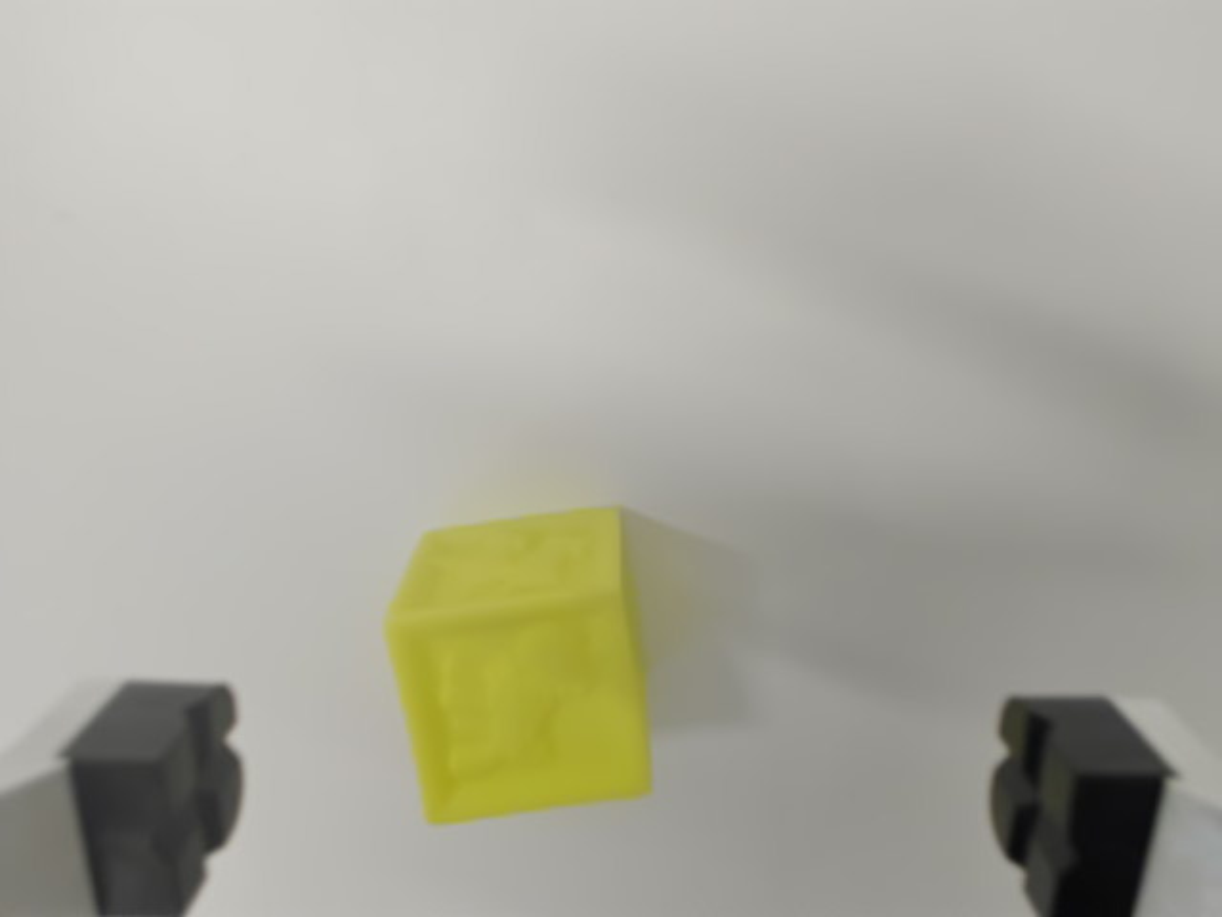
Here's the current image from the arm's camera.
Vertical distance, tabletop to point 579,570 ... 1.5 in
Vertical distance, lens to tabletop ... 9.8 in
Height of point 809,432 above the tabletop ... 0.0 in
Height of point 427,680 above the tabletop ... 1.9 in
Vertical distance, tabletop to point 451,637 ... 1.9 in
